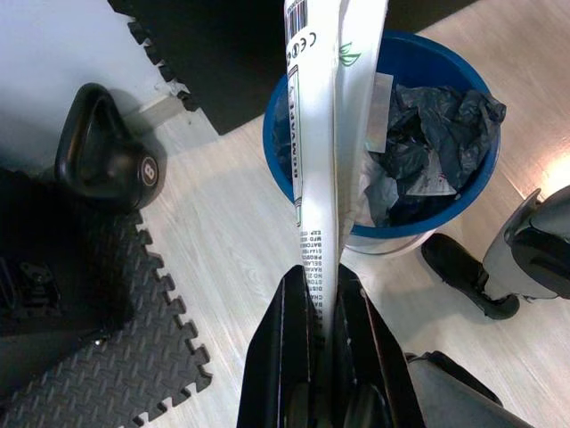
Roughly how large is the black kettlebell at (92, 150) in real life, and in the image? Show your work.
True size ≈ 22.7 cm
Edges: (67, 115), (135, 209)
Apparent size = √((135 − 67)² + (209 − 115)²) = 116 px
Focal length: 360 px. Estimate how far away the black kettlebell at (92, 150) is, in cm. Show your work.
Distance from the camera = focal length × true size ÷ apparent size = 360 × 22.7 ÷ 116 = 70.4 cm
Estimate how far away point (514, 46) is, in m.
0.766
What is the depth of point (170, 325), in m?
0.703
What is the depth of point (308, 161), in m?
0.080
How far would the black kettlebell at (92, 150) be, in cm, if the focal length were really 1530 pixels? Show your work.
Distance from the camera = focal length × true size ÷ apparent size = 1530 × 22.7 ÷ 116 = 299.4 cm
